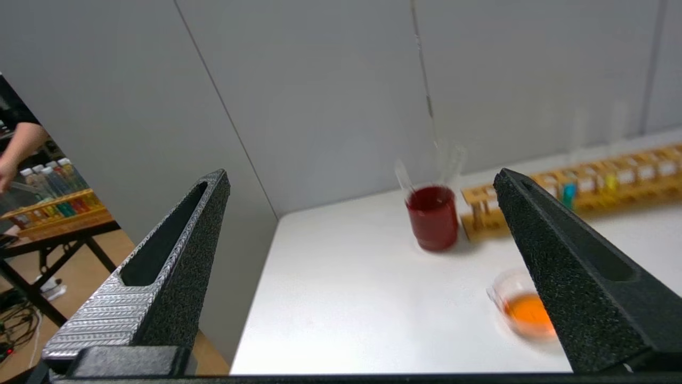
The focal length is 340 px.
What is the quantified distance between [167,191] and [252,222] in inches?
8.65

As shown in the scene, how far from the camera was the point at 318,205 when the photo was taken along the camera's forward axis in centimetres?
82.7

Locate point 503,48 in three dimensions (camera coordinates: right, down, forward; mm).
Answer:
(299, -253, 614)

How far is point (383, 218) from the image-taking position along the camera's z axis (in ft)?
2.284

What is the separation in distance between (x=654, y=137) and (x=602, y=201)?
24.3 centimetres

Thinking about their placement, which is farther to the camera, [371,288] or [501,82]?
[501,82]

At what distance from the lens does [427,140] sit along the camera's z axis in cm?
72.3

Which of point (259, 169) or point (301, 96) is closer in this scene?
point (301, 96)

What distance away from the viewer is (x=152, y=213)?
88.4 cm

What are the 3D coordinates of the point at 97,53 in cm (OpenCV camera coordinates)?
(-47.5, -27.0, 67.4)

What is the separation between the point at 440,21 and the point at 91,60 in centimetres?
68.1

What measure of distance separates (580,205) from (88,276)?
2.941 metres

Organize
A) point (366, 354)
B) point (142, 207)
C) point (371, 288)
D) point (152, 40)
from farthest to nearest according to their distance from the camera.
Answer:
point (142, 207), point (152, 40), point (371, 288), point (366, 354)

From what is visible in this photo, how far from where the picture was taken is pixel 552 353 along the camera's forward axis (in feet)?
1.281

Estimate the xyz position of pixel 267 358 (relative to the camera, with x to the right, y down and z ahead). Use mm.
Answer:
(-103, 249, 504)

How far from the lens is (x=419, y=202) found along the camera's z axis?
0.593m

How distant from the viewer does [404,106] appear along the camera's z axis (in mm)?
688

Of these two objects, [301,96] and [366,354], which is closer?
[366,354]

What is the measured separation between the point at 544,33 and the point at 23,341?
9.520 ft

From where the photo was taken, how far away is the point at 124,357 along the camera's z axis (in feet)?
0.200

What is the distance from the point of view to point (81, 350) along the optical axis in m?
0.063

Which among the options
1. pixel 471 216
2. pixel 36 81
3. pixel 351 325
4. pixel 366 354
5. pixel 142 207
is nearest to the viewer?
pixel 366 354

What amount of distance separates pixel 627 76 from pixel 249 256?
92.2 centimetres
